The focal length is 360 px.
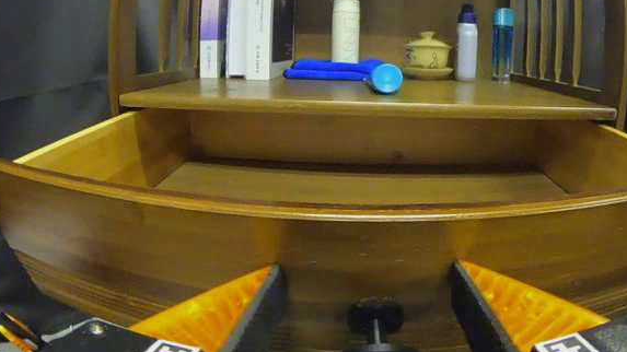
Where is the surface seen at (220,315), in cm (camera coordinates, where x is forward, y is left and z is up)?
(11.5, 3.4, -5.7)

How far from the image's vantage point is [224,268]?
0.159m

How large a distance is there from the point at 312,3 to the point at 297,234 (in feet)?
1.906

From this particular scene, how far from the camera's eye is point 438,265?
14.4cm

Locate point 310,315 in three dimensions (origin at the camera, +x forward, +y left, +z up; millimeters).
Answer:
(163, 4, -78)

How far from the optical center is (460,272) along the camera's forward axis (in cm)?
13.4

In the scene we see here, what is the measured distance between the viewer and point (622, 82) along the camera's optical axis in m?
0.254

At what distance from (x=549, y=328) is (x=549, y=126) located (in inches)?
15.97

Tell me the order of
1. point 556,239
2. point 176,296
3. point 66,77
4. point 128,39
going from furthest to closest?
point 66,77
point 128,39
point 176,296
point 556,239

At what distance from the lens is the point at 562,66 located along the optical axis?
0.387 metres

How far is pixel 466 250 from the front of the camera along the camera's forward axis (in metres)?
0.140

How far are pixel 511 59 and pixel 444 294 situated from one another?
578 millimetres

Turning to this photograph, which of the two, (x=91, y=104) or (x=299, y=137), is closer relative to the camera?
(x=299, y=137)

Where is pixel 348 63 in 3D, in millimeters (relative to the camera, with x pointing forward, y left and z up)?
(486, -48, 182)

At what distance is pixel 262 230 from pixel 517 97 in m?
0.343

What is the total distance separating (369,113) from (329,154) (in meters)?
0.167

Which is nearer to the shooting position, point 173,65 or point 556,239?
point 556,239

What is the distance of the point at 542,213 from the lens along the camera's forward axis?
0.428 ft

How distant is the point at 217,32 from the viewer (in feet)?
1.567

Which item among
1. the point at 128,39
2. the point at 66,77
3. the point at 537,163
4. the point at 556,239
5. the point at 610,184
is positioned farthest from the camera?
the point at 66,77

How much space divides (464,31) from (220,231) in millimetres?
502

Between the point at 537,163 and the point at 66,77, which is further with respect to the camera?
the point at 66,77

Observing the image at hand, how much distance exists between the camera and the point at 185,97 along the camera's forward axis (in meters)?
0.339
